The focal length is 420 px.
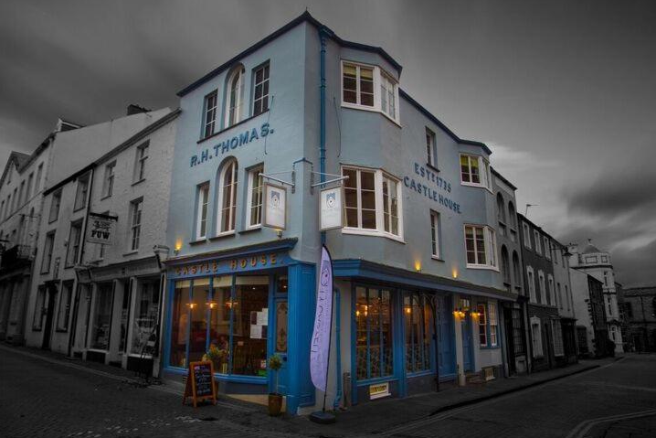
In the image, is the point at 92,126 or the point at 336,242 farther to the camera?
the point at 92,126

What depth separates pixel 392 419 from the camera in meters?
9.65

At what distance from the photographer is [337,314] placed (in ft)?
35.5

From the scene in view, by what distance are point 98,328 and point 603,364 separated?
33944 millimetres

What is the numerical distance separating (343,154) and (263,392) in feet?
21.9

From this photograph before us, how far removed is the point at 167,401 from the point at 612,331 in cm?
5895

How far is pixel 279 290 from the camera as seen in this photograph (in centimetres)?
1094

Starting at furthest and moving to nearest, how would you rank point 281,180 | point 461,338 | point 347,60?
point 461,338 → point 347,60 → point 281,180

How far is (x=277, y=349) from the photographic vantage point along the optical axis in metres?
10.5

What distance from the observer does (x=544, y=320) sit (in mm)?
25817

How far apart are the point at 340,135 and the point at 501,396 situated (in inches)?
400

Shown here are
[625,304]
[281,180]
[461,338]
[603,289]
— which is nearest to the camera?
[281,180]

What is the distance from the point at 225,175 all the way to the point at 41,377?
27.5 ft

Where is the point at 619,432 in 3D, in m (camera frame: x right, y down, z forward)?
(6.17, 4.50, 9.08)

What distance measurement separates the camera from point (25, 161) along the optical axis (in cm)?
2976

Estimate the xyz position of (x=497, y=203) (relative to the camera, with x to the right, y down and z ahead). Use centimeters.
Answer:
(896, -83, 2235)

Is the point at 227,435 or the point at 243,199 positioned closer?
the point at 227,435

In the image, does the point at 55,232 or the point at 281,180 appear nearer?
the point at 281,180

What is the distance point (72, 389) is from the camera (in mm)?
11217

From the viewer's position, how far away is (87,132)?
85.9ft

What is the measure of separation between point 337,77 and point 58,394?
11.4 meters

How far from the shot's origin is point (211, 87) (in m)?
14.6

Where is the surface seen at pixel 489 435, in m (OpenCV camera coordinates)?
(3.23, 4.33, 8.55)
